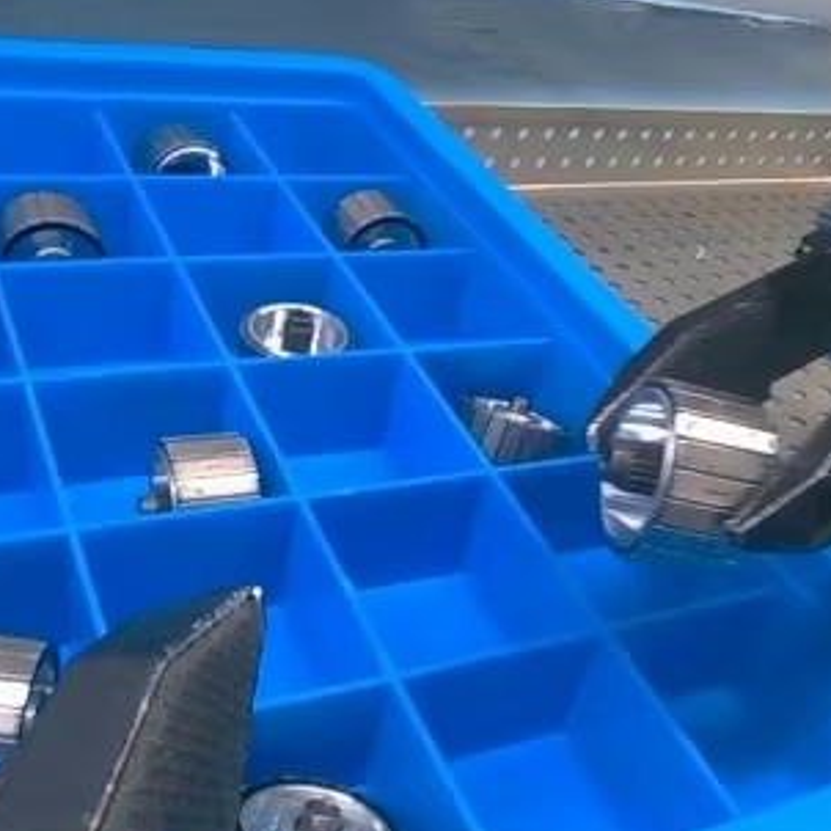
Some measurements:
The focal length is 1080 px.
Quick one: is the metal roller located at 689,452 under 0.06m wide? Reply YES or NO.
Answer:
YES
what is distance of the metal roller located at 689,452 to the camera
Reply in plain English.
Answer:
0.199m.
